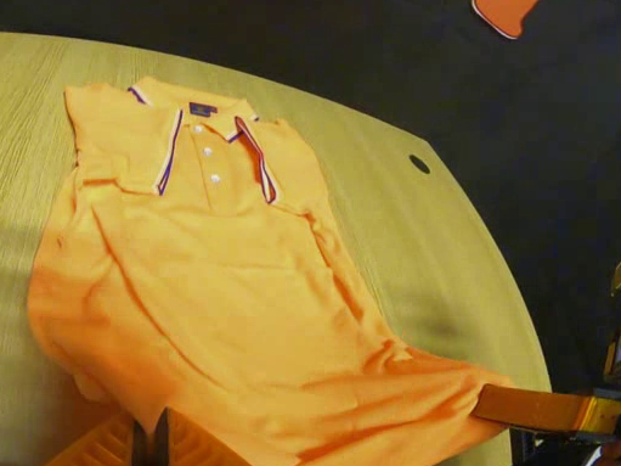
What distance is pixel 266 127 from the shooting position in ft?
1.734

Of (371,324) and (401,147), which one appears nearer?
(371,324)

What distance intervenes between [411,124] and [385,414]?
2.513ft

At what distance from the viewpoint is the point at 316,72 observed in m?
0.705

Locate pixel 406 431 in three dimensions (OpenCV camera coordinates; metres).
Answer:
(0.095, 0.172, 0.276)

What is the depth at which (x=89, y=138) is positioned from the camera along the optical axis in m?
0.345

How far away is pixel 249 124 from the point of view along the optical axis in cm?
51.4

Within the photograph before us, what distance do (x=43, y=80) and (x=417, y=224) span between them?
0.587 metres

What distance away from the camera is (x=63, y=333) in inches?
8.36

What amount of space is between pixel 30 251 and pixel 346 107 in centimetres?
71.5

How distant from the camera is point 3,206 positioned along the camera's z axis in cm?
25.0

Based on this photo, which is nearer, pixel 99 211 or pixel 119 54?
pixel 99 211

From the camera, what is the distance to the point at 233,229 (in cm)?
36.6

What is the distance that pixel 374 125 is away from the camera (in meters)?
0.819

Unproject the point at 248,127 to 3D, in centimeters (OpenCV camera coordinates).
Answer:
(-7.5, -16.2, 50.7)

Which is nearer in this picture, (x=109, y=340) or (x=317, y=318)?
(x=109, y=340)

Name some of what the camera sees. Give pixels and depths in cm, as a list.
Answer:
- orange polo shirt (210, 297): 30.1 cm

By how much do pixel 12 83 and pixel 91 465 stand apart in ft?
1.699
